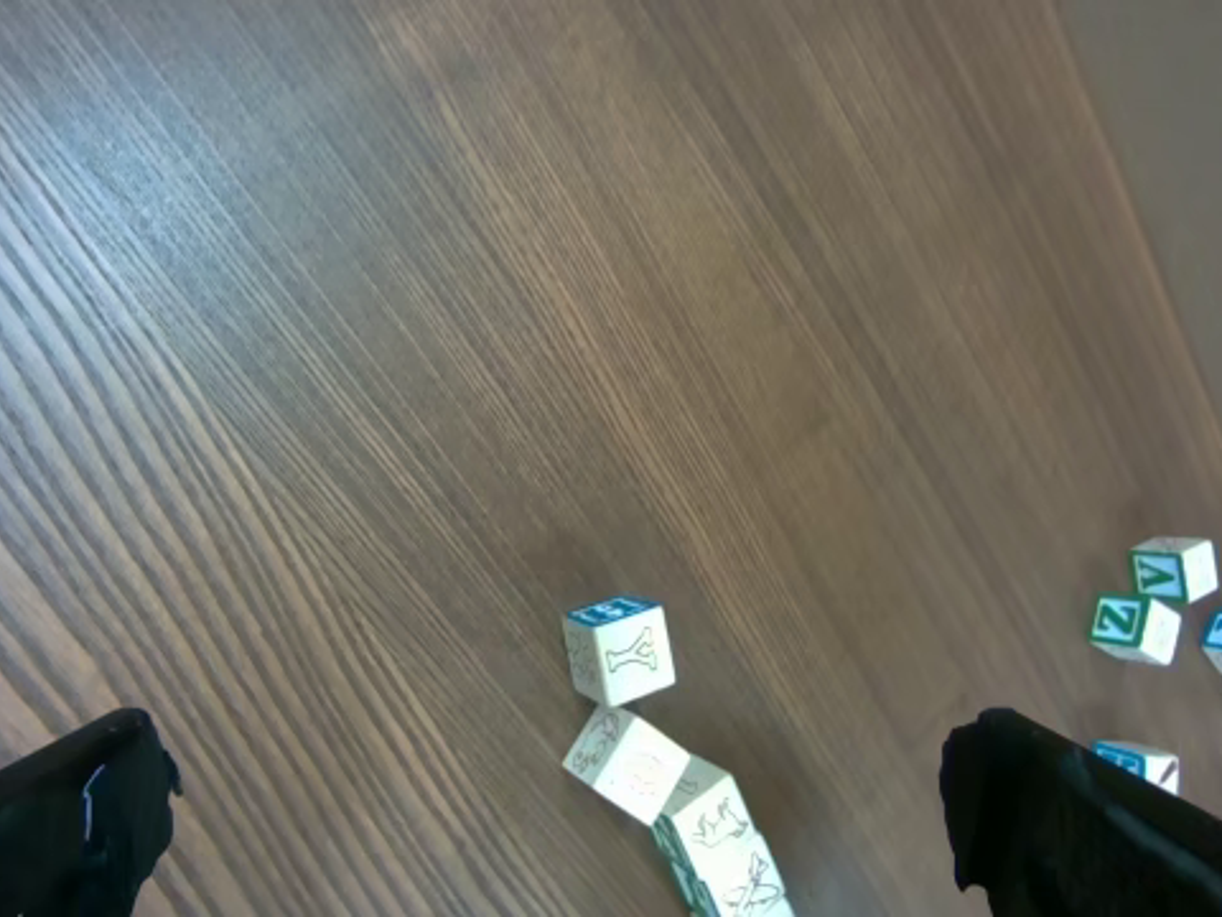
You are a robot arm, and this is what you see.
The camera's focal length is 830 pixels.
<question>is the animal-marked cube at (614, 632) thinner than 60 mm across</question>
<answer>Yes</answer>
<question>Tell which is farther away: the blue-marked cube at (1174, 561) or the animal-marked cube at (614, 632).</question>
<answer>The blue-marked cube is more distant.</answer>
